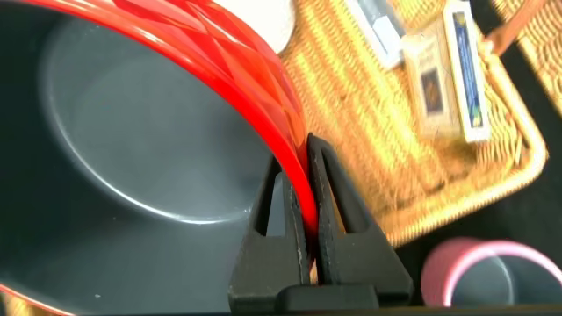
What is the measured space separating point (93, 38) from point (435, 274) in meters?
0.268

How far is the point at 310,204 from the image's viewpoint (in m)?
0.081

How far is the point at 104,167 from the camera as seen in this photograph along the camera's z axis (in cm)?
15.1

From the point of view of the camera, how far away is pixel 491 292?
0.779 feet

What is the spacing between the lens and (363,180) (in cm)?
25.6

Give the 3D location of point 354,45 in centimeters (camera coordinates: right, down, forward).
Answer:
(7.7, -10.8, 27.4)

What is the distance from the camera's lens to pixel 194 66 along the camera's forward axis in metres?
0.062

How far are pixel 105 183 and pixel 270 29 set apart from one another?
188 mm

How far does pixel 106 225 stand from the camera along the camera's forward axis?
15.0 centimetres

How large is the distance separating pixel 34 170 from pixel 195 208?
7.7 cm

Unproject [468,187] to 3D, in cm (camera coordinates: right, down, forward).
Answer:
(14.8, 2.3, 21.5)

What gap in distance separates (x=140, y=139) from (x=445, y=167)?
0.812 ft

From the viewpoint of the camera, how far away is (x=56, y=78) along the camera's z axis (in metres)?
0.125

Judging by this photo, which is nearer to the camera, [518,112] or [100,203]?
[100,203]

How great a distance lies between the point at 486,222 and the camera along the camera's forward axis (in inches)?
9.68

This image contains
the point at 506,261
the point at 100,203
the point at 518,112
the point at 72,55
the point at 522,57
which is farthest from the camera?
the point at 522,57

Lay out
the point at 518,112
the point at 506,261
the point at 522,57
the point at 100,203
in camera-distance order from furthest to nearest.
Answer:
the point at 522,57, the point at 506,261, the point at 518,112, the point at 100,203

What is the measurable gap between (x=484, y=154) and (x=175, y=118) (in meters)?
0.245

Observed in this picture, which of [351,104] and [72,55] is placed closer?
[72,55]

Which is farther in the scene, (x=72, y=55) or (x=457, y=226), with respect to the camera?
(x=457, y=226)

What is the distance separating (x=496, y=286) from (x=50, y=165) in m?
0.331

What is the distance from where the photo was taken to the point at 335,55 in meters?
0.274

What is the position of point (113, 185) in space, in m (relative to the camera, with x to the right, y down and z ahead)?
(-0.090, 0.016, 0.157)
